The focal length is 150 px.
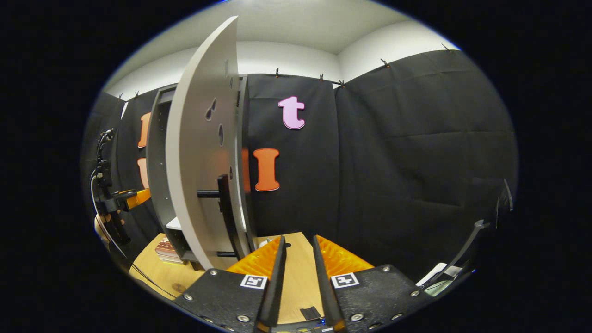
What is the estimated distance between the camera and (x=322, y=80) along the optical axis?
0.409m

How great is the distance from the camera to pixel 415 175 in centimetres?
22.4

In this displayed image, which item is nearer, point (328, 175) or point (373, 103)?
point (373, 103)

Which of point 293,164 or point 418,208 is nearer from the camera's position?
point 418,208

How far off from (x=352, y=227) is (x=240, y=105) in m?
0.440

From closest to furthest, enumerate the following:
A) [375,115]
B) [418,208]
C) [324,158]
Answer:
[418,208], [375,115], [324,158]

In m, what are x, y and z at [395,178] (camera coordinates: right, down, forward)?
(0.218, 0.020, 0.272)

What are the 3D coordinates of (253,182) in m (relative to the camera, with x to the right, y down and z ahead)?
(-0.118, 0.038, 0.382)

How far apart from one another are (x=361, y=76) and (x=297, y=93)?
21.1 centimetres

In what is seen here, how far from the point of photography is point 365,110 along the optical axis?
1.106ft

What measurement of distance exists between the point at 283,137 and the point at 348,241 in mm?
415

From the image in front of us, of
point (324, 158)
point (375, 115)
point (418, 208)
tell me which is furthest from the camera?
point (324, 158)

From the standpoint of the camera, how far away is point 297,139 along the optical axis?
404 millimetres

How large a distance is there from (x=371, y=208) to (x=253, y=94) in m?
0.480

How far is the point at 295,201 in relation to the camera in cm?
41.5

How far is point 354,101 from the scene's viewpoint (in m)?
0.369

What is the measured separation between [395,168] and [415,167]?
0.052 meters

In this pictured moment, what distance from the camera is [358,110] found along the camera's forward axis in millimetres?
362

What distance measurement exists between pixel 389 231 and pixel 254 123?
1.530 feet

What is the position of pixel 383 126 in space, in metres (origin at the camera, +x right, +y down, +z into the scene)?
(0.205, -0.119, 0.293)

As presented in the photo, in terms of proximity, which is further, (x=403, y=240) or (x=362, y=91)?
(x=362, y=91)

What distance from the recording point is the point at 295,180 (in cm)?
41.1

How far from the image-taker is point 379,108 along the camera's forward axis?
11.53 inches
